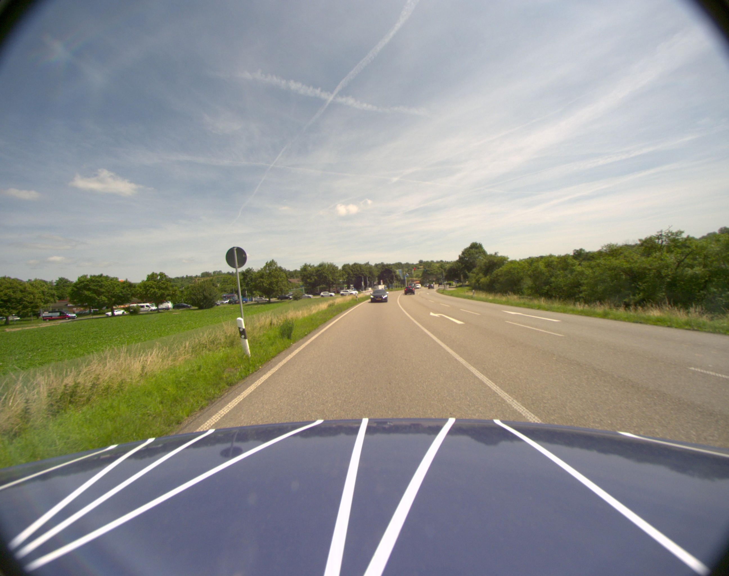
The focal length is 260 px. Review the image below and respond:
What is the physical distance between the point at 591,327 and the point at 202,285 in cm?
7036

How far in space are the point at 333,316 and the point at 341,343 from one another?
7040 mm

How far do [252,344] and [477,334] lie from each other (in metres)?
7.06

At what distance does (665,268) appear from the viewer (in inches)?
609

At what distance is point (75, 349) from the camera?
17878mm

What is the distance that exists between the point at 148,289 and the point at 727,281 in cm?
7827

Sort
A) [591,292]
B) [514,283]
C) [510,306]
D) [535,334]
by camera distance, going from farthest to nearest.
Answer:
[514,283], [591,292], [510,306], [535,334]

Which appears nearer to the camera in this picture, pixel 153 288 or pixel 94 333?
pixel 94 333

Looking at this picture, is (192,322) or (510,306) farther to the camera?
(192,322)

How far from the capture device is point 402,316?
14.7 metres

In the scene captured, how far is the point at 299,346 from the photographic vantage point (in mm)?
7616

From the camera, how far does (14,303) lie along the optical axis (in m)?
50.6

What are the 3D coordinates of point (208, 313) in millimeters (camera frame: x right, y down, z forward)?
(-28347, 4080, 46005)

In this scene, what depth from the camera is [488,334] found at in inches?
335

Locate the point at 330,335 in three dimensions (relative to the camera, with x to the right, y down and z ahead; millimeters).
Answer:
(-1280, 1605, 9291)

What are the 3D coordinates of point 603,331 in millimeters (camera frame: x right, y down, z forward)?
(7861, 1336, 8489)

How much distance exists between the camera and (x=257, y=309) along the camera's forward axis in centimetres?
4551

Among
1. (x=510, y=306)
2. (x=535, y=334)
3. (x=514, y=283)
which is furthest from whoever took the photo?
(x=514, y=283)

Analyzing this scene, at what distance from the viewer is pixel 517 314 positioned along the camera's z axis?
13879 millimetres

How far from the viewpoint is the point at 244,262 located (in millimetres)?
7008

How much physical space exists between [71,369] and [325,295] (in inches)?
2477

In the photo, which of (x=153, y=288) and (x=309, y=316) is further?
(x=153, y=288)

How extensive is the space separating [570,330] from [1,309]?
8695 cm
